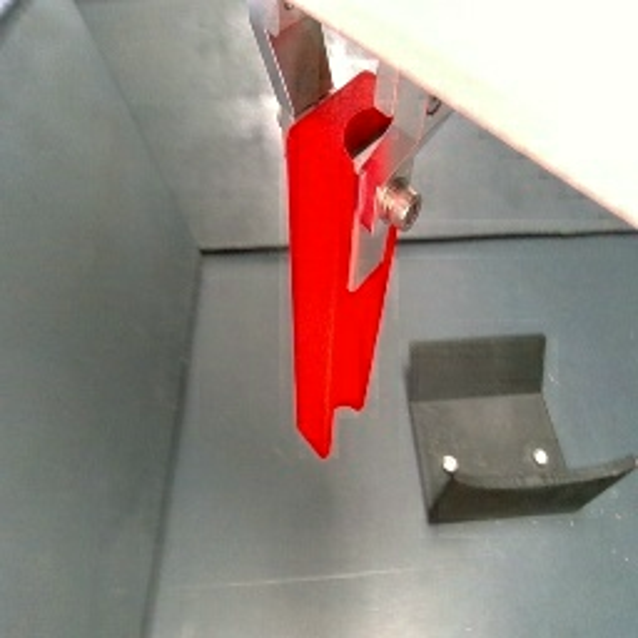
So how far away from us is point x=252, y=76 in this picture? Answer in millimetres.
404mm
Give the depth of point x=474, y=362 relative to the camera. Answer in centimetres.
33.8cm
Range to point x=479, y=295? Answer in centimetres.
40.4cm
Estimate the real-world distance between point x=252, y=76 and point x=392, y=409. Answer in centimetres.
29.0cm
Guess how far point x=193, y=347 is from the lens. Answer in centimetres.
38.0cm
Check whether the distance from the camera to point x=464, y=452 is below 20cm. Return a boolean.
false
